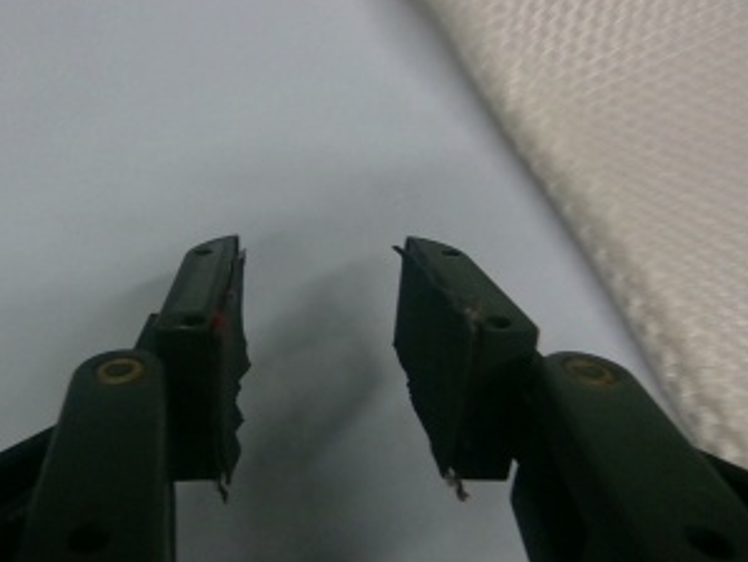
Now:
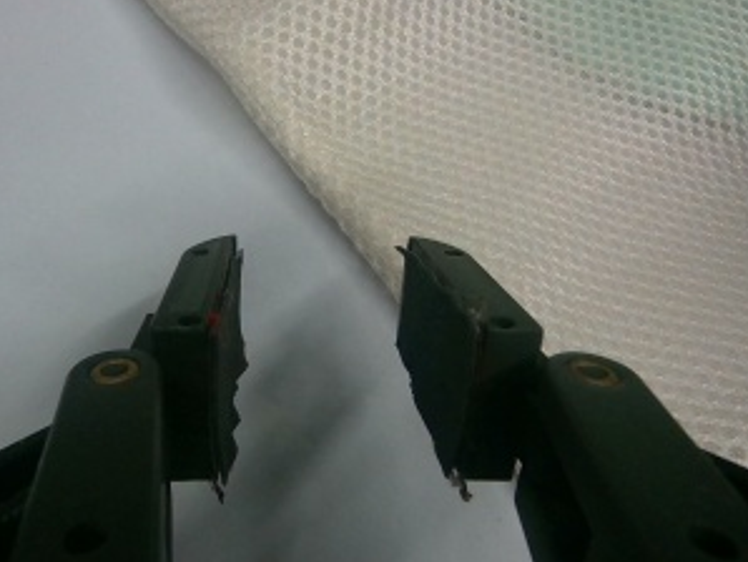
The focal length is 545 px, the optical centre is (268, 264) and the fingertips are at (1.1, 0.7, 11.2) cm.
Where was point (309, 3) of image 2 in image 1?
out of view
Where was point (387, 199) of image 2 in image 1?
[608, 169]
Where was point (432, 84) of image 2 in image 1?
[674, 53]
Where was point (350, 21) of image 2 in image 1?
out of view
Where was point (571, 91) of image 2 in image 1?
out of view
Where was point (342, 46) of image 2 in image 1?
[583, 0]
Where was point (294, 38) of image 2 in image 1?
out of view
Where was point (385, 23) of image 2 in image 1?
out of view
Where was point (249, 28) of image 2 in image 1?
out of view
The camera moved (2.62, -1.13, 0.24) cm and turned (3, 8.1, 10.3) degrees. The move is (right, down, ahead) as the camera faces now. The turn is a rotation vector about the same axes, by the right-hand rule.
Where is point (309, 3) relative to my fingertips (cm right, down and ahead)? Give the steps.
In image 1: out of view, so can't triangulate
Depth by eye ≈ 14.8 cm
Right of the camera = (x − centre x) × depth / focal length = (309 − 268) × 14.8 / 545 = 1.1 cm
Down from the camera = (y − centre y) × depth / focal length = (3 − 264) × 14.8 / 545 = -7.1 cm
From the fingertips = (right, down, depth) − fingertips = (1.1, -7.1, 14.8) − (1.1, 0.7, 11.2) = (0.0, -7.8, 3.6) cm
If I closed now, would that point be between the fingertips? no
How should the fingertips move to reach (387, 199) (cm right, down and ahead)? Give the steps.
In image 1: (608, 169)
Lens distortion: small
Without the rotation = (608, 169) rotated by (-3, -8.1, -10.3) degrees = (489, 156)
Disparity in x = 489 − 387 = 102 px
Pixels from centre = 489 − 268 = 221 px
Depth = (focal length × move right − pixels from centre × move ahead) / disparity = (545 × 2.62 − 221 × 0.24) / 102 = (1427.9 − 53.04) / 102 = 1374.86 / 102 = 13.5 cm
Right of the camera = (x − centre x) × depth / focal length = (387 − 268) × 13.5 / 545 = 2.9 cm
Down from the camera = (y − centre y) × depth / focal length = (199 − 264) × 13.5 / 545 = -1.6 cm
From the fingertips = (right, down, depth) − fingertips = (2.9, -1.6, 13.5) − (1.1, 0.7, 11.2) = (1.8, -2.3, 2.3) cm
If I closed now, would that point be between the fingertips? no
